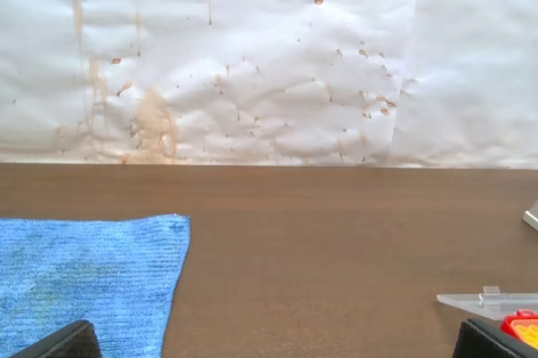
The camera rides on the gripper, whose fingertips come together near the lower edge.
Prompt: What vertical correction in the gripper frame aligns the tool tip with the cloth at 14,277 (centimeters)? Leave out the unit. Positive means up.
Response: -14.0

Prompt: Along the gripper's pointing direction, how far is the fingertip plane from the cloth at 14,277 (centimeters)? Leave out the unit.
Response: 19.2

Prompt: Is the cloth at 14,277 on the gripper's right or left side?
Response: left

